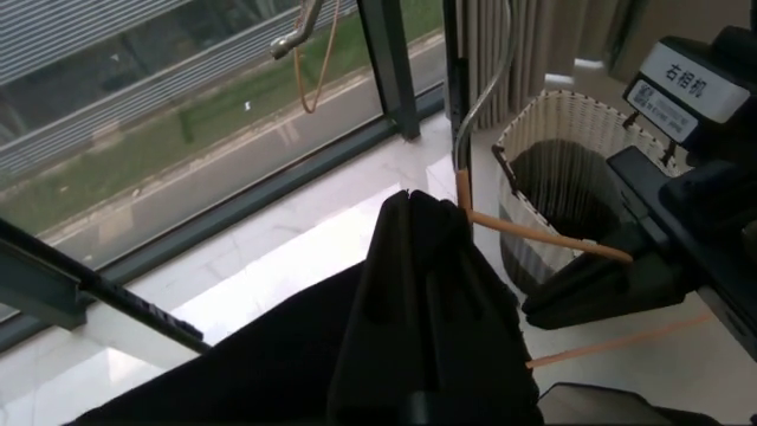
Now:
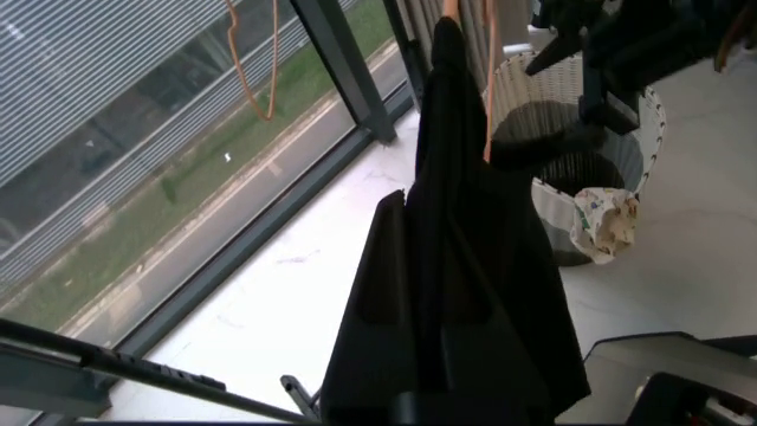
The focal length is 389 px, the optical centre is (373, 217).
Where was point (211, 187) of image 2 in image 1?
[224, 131]
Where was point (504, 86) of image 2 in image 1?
[536, 117]
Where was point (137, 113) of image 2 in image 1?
[170, 39]
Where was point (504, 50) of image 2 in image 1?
[546, 77]
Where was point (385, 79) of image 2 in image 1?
[422, 75]
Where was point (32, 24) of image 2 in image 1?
out of view
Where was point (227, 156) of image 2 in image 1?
[247, 105]
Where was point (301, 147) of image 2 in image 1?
[321, 114]
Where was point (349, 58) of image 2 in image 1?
[393, 46]
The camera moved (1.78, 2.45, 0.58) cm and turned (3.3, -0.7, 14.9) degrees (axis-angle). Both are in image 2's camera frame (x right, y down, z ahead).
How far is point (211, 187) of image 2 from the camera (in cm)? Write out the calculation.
Same point in image 1: (224, 131)
Lens distortion: small
Corrected for the turn = (224, 131) rotated by (-3.3, 0.7, -14.9) degrees = (217, 194)
Parallax in y = 194 − 187 = 7 px, too small to triangulate
Depth by eye ≈ 140.8 cm
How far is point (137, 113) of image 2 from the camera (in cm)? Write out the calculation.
Same point in image 1: (170, 39)
Lens distortion: small
Corrected for the turn = (170, 39) rotated by (-3.3, 0.7, -14.9) degrees = (145, 122)
Parallax in y = 122 − 113 = 9 px, too small to triangulate
Depth by eye ≈ 115.4 cm
